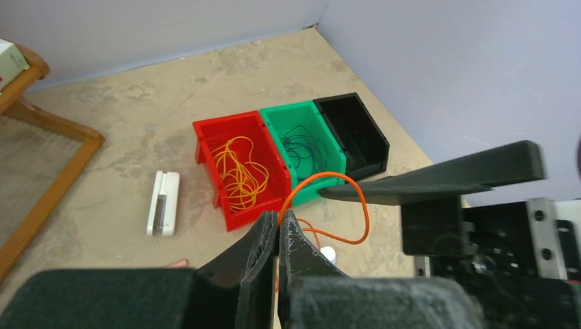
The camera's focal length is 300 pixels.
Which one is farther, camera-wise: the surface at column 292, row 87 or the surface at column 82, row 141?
The surface at column 292, row 87
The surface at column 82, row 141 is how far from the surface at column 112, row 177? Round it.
Approx. 8 centimetres
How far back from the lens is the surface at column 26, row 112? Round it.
Approx. 44 centimetres
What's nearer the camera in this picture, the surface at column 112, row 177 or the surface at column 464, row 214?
The surface at column 464, row 214
